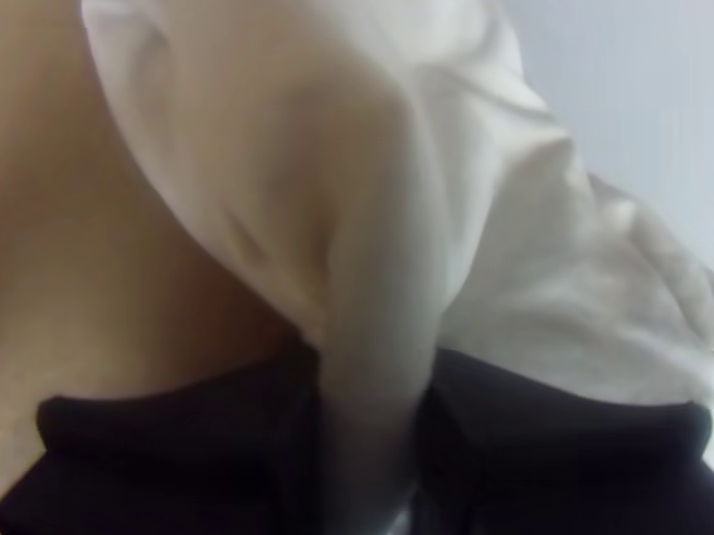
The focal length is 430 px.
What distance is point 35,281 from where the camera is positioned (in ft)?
0.229

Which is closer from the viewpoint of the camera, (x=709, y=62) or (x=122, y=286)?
(x=122, y=286)

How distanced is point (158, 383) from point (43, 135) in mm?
61

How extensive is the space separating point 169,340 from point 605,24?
42.1cm

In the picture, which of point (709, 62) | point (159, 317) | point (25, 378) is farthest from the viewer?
point (709, 62)

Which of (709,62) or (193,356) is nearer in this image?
(193,356)

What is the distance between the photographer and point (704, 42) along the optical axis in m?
0.252

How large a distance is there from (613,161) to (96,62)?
40.9 centimetres

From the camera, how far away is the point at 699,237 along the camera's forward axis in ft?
0.997

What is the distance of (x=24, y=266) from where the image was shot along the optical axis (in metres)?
0.069

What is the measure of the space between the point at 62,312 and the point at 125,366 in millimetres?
17

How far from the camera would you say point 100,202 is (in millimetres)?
83

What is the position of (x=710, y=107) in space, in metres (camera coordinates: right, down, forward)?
(0.313, -0.136, 0.268)

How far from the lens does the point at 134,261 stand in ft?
0.276

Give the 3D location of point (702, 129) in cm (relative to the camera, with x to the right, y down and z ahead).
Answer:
(30.7, -11.8, 27.9)

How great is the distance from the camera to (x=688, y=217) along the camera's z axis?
12.15 inches

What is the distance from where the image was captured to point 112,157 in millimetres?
85

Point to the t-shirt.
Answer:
[514, 237]
